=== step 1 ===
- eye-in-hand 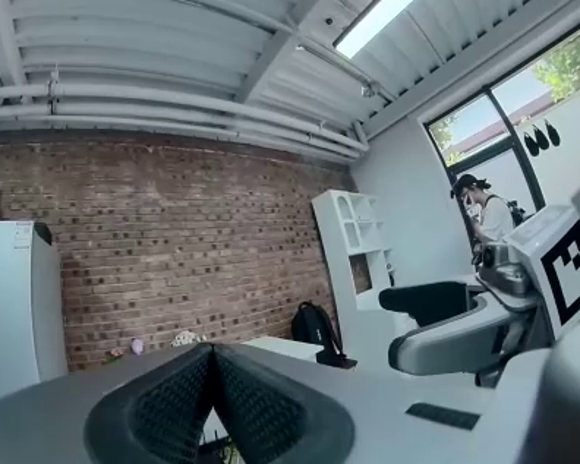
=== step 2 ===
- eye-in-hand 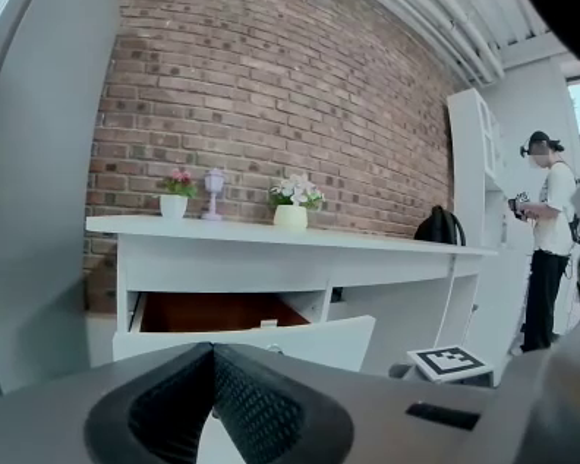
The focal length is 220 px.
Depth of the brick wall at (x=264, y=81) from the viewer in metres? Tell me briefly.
That's 0.88 m.
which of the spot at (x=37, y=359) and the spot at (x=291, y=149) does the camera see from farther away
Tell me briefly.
I'd go with the spot at (x=291, y=149).
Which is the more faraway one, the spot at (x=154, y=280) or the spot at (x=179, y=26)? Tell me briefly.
The spot at (x=179, y=26) is further.
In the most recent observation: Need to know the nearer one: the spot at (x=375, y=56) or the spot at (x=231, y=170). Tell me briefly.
The spot at (x=231, y=170) is nearer.
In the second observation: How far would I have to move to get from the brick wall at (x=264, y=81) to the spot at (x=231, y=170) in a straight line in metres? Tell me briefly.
Somewhere around 0.44 m.
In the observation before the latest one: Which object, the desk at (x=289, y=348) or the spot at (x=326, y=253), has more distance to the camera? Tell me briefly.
The spot at (x=326, y=253).
